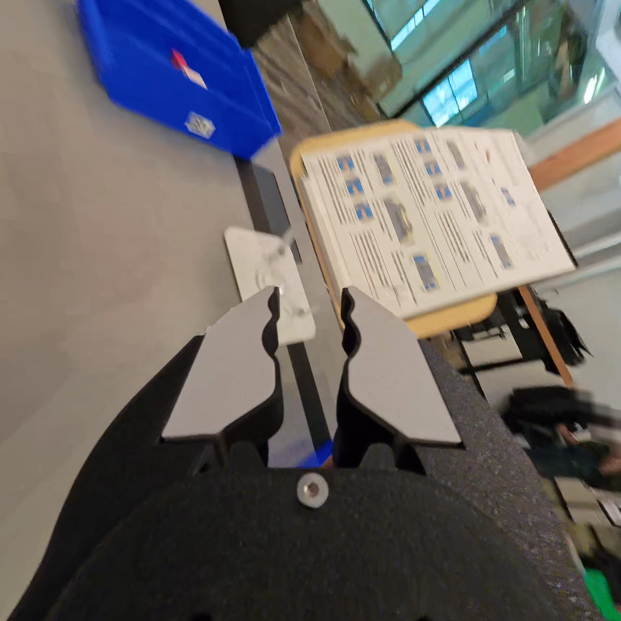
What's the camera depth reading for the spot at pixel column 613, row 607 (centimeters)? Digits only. 138.3
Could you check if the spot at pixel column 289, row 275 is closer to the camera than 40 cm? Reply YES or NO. NO
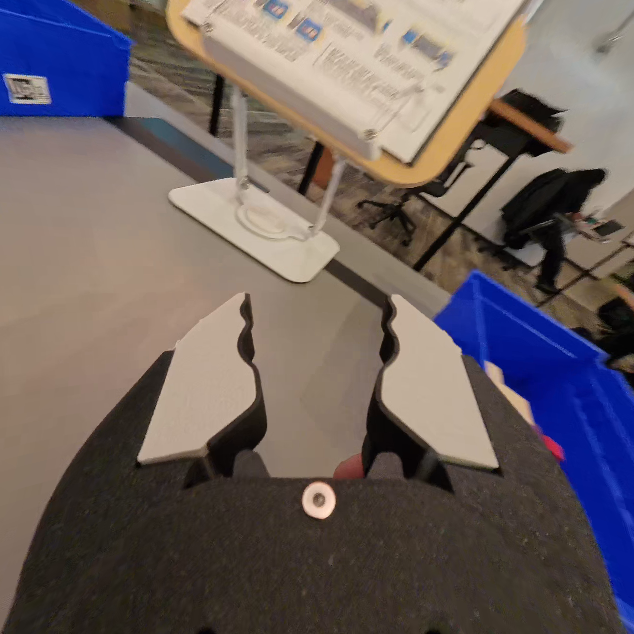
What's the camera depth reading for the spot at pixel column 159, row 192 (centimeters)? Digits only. 35.7
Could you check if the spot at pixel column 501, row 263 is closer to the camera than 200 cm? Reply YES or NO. NO
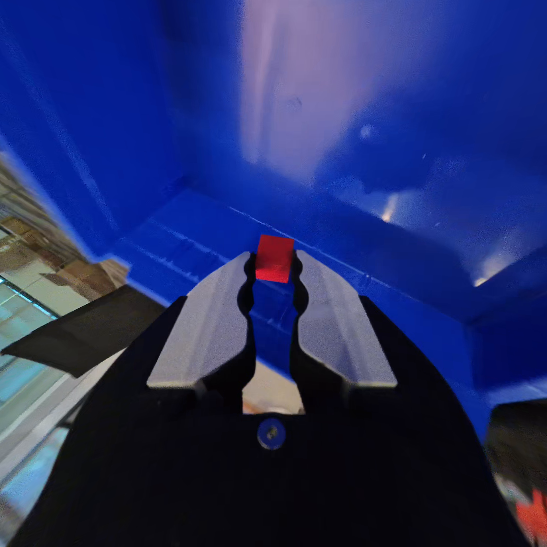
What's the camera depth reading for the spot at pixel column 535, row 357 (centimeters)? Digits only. 12.4
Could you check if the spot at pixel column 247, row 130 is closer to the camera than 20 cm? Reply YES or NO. YES
